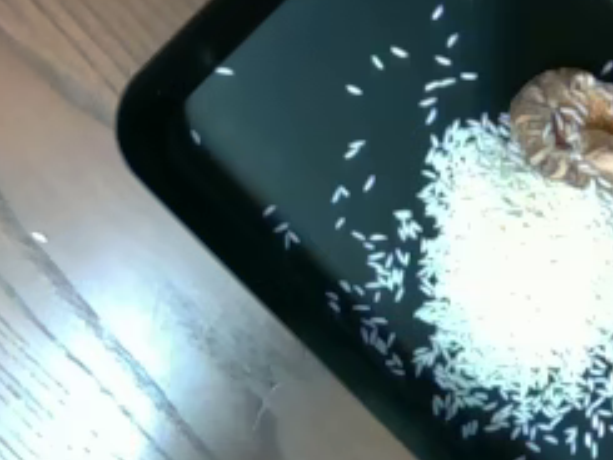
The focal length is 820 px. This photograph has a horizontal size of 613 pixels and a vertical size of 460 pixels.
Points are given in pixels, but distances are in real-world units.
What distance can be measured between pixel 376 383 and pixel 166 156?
123 mm

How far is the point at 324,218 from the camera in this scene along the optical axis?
1.074ft

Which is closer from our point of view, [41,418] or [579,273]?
[579,273]

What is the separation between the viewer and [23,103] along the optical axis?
1.100 ft

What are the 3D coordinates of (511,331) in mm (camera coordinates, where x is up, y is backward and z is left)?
(-41, -325, -84)

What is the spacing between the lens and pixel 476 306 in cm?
32.5

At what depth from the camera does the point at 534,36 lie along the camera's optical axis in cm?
31.3

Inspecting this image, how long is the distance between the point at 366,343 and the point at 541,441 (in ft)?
0.277

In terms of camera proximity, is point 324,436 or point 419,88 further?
point 324,436

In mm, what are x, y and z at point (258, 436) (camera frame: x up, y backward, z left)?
(-87, -343, 19)

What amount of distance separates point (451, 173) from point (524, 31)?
0.204ft

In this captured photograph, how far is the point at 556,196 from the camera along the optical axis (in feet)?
1.020

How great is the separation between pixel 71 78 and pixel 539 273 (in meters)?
0.202

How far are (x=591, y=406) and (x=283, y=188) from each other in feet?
0.510

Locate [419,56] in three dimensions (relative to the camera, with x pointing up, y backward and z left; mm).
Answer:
(68, -318, -45)

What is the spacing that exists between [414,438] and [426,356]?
3.4 cm

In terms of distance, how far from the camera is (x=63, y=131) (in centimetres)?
33.5

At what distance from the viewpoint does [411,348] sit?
0.330 meters

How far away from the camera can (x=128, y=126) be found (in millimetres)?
299

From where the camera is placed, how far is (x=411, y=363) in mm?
331

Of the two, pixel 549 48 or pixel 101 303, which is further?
pixel 101 303
